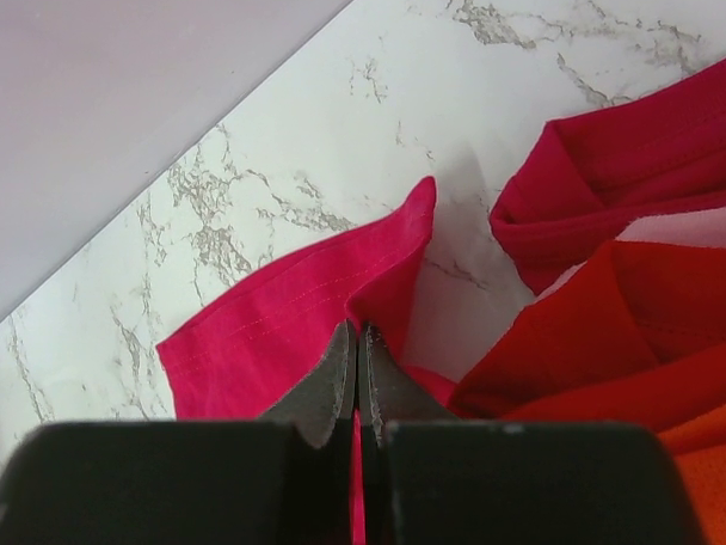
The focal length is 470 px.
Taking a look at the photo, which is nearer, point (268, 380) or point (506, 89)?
point (506, 89)

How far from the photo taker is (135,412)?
28.9cm

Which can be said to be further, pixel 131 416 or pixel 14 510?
pixel 131 416

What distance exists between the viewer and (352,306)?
0.153 meters

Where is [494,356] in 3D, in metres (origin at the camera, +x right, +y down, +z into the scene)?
(0.034, 0.022, 0.121)

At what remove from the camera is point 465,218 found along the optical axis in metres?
0.168

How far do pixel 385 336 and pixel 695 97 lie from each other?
11.5cm

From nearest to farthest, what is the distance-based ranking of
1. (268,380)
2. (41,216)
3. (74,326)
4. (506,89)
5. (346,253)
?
(506,89) < (346,253) < (268,380) < (41,216) < (74,326)

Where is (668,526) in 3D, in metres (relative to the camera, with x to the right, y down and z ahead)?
(0.020, 0.016, 0.029)

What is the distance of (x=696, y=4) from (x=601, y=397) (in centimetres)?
11.5

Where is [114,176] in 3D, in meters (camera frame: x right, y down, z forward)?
(-0.141, -0.055, 0.264)

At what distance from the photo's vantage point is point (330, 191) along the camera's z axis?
0.666ft

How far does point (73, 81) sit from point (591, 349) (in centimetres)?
21.5

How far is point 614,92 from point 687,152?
0.099ft

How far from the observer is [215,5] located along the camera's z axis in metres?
0.178

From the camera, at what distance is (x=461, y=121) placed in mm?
169

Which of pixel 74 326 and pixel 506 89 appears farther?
pixel 74 326

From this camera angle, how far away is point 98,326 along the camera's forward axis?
1.032 ft

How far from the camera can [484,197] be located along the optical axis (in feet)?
0.538

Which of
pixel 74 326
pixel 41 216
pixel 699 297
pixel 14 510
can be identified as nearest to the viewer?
pixel 14 510

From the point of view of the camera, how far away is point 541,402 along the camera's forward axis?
0.107 metres

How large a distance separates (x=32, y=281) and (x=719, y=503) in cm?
42.7

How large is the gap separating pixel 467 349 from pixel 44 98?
200mm
